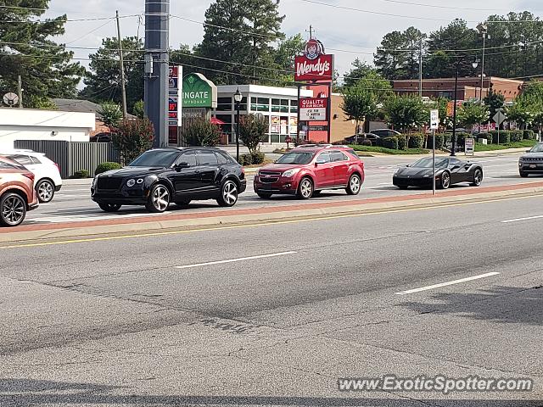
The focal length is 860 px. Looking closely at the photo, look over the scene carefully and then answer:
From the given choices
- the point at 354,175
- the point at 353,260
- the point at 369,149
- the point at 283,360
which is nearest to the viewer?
the point at 283,360

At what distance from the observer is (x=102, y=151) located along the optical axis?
1874 inches

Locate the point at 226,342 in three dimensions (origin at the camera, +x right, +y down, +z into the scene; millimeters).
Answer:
(-428, 1341, 8297)

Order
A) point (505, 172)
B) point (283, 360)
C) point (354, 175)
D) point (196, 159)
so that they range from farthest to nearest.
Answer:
point (505, 172), point (354, 175), point (196, 159), point (283, 360)

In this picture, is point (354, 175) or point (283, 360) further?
point (354, 175)

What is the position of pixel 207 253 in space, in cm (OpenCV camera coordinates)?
(-108, 83, 1452)

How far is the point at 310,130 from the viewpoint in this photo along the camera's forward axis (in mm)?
68500

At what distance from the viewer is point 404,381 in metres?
7.09

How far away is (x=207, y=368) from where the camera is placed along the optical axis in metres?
7.38

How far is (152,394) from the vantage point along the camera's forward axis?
6.59 meters

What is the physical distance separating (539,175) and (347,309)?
3502cm

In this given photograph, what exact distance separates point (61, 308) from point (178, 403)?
3770mm

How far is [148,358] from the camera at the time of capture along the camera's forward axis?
7656mm

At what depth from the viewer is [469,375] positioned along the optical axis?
7.31m

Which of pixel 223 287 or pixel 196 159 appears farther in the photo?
pixel 196 159

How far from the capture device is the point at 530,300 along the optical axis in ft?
35.7

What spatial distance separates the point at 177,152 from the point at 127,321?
45.8ft

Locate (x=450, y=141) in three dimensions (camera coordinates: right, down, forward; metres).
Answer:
(16.19, -5.65, 78.31)

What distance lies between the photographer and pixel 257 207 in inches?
944

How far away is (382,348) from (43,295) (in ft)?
14.6

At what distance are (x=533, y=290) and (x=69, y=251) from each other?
7439mm

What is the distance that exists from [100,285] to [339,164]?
18335 millimetres

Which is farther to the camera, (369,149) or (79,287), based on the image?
(369,149)
